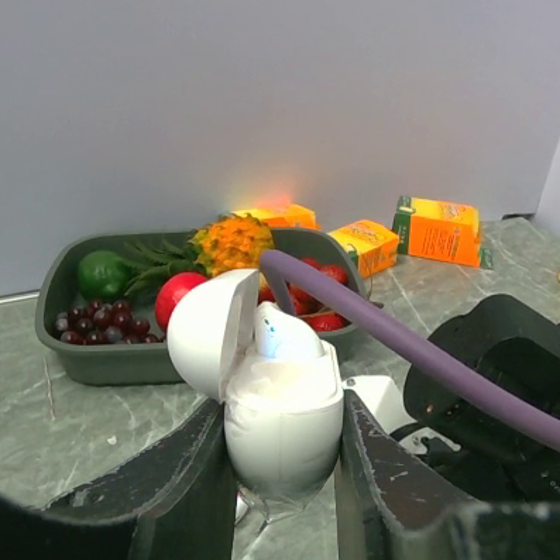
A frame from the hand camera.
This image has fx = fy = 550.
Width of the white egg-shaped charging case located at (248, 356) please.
47 mm
